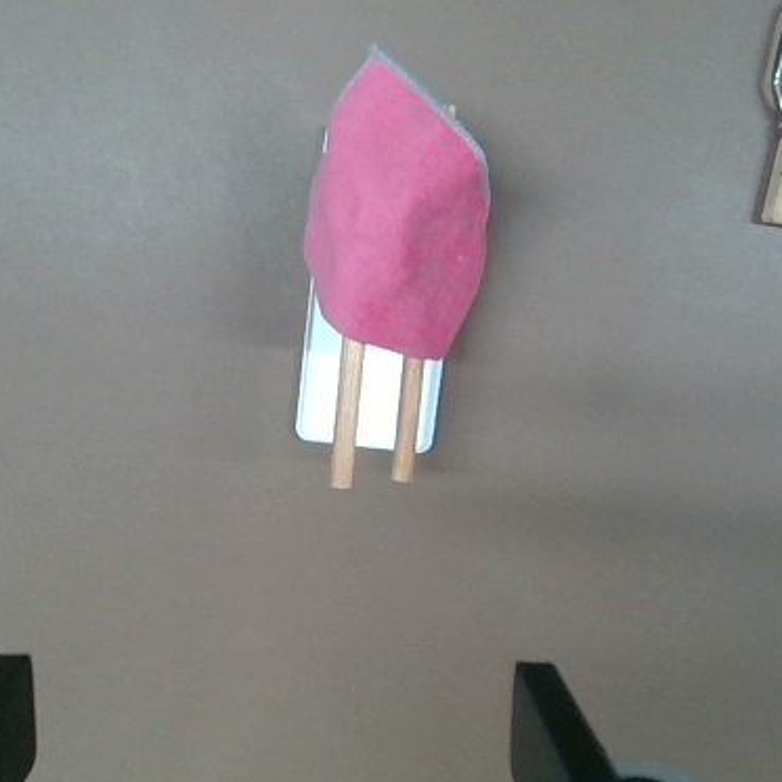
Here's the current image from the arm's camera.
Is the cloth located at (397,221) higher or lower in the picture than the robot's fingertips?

The cloth located at (397,221) is higher in the picture.

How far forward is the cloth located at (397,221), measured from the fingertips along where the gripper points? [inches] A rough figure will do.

Approx. 12 in.

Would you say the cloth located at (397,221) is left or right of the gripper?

Hmm, right.

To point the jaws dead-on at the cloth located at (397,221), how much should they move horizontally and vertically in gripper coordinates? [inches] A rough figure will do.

Shift 2 in to the right and 5 in up.

